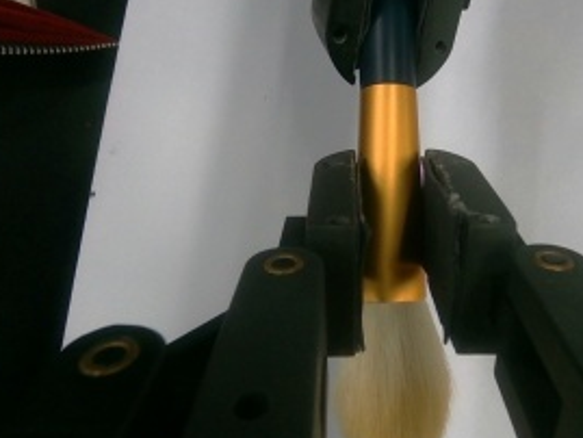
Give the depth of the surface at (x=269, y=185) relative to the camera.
191 mm

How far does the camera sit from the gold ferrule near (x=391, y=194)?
92 mm

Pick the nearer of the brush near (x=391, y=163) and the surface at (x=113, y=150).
the brush near (x=391, y=163)

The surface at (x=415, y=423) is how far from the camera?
90 mm

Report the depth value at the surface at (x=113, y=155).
208 mm

